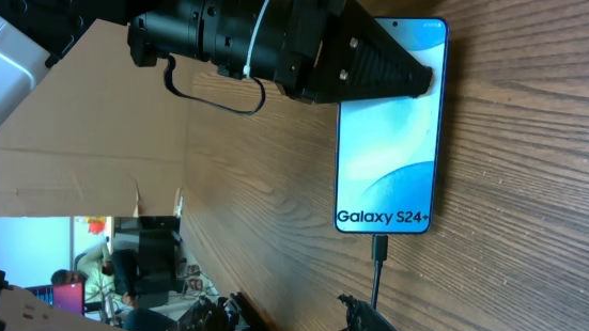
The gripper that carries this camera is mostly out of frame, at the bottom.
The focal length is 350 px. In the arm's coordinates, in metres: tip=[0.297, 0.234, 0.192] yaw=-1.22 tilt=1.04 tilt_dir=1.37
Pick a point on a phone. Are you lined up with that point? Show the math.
Phone: pixel (389, 127)
Spot straight below the gripper: (566, 257)
Error right in the picture ~ -0.085 m
Error up in the picture ~ 0.087 m
Picture right, in the arm's axes = (cos(yaw), sin(yaw)) = (cos(-1.22), sin(-1.22)) = (0.344, -0.939)
Picture up, in the arm's axes = (-sin(yaw), cos(yaw)) = (0.939, 0.344)
Move = error right * picture right + error up * picture up = -0.085 * (0.344, -0.939) + 0.087 * (0.939, 0.344) = (0.052, 0.110) m
Target = tip + move = (0.297, 0.234) + (0.052, 0.110) = (0.349, 0.344) m
Length of the move = sqrt(0.052**2 + 0.110**2) = 0.122 m
Lined up (within 0.02 m)? 0.122 >= 0.02, so no
